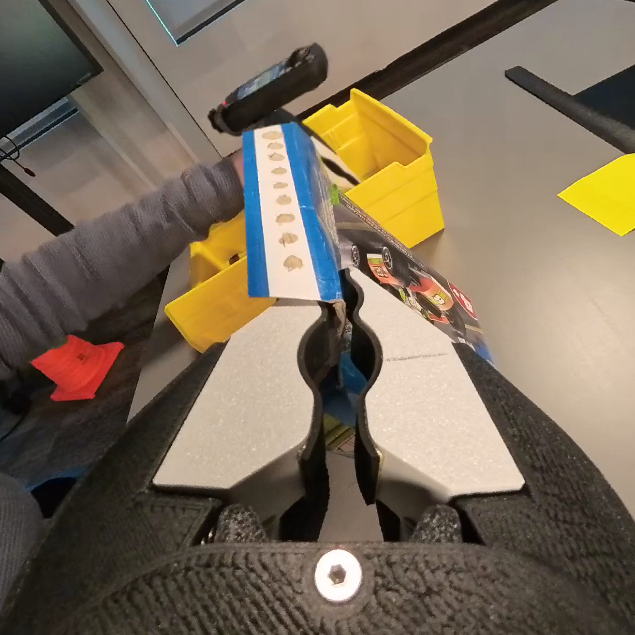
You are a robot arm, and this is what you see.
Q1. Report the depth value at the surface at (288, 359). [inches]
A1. about 3.6 in

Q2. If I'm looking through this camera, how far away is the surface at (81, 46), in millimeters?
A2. about 1174 mm

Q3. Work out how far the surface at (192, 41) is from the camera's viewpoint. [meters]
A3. about 2.381 m

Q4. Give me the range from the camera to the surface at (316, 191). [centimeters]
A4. about 14.8 cm

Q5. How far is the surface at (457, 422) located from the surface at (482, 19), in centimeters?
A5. about 315.6 cm

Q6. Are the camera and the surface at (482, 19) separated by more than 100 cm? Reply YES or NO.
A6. YES

